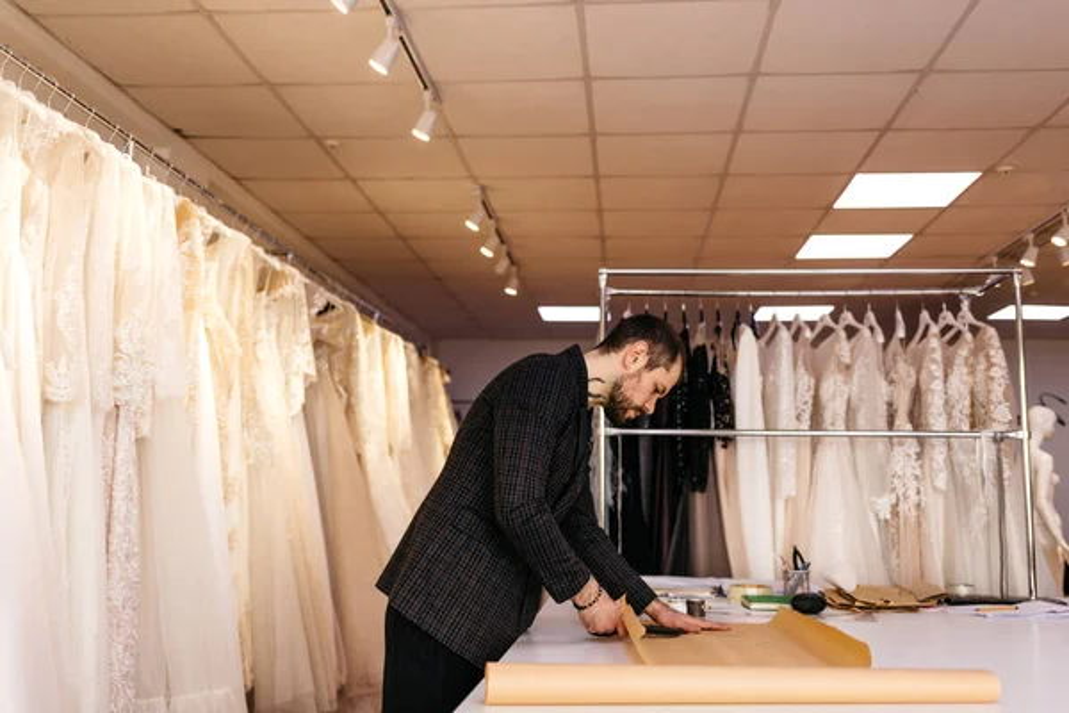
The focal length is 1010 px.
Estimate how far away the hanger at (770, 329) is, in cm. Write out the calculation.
Opposite edges: (778, 318), (761, 345)
Real size: about 11.9 cm
Size in pixels = sqrt((778 - 761)^2 + (345 - 318)^2) = 32 px
Depth = focal length * real size / size in pixels = 1010 * 11.9 / 32 = 375.6 cm
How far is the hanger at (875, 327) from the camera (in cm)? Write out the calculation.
Opposite edges: (866, 304), (883, 344)
Real size: about 16.2 cm
Size in pixels = sqrt((883 - 866)^2 + (344 - 304)^2) = 43 px
Depth = focal length * real size / size in pixels = 1010 * 16.2 / 43 = 380.5 cm
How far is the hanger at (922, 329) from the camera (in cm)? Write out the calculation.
Opposite edges: (924, 307), (912, 346)
Real size: about 15.1 cm
Size in pixels = sqrt((924 - 912)^2 + (346 - 307)^2) = 41 px
Depth = focal length * real size / size in pixels = 1010 * 15.1 / 41 = 372.0 cm
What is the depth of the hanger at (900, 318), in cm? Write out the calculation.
Opposite edges: (899, 302), (898, 338)
Real size: about 13.2 cm
Size in pixels = sqrt((899 - 898)^2 + (338 - 302)^2) = 36 px
Depth = focal length * real size / size in pixels = 1010 * 13.2 / 36 = 370.3 cm
